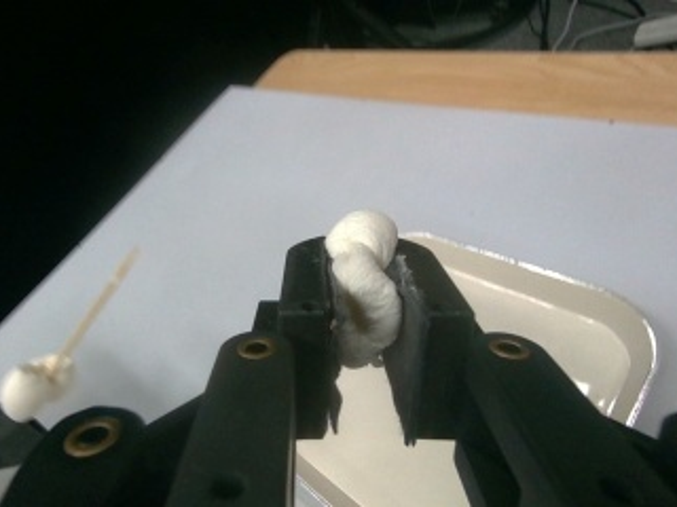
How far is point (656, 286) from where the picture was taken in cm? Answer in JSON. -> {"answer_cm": 23.0}
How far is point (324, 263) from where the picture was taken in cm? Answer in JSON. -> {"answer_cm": 9.7}
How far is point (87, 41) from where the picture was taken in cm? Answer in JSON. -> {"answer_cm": 77.5}
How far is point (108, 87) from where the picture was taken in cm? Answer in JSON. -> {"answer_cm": 81.2}
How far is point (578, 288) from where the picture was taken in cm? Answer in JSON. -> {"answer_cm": 22.4}
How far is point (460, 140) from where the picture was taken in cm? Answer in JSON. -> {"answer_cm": 34.1}
